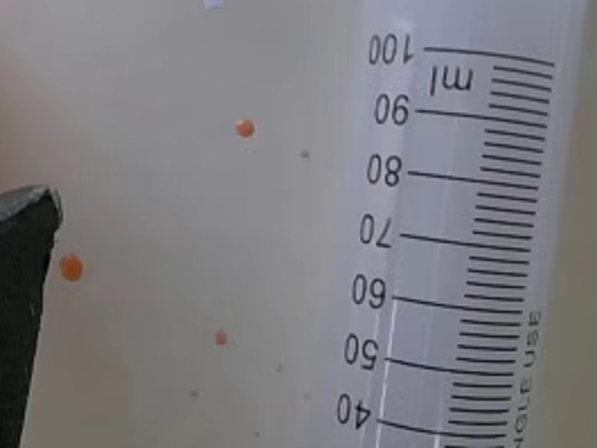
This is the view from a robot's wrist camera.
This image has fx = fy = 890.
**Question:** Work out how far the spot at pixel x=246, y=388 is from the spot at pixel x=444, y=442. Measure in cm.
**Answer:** about 4.0 cm

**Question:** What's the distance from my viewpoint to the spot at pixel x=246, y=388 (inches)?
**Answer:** about 6.5 in

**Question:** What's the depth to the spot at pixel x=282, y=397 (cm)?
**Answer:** about 16.6 cm

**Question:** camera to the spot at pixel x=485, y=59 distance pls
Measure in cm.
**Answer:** about 13.7 cm

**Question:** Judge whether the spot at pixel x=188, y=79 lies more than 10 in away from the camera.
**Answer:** no

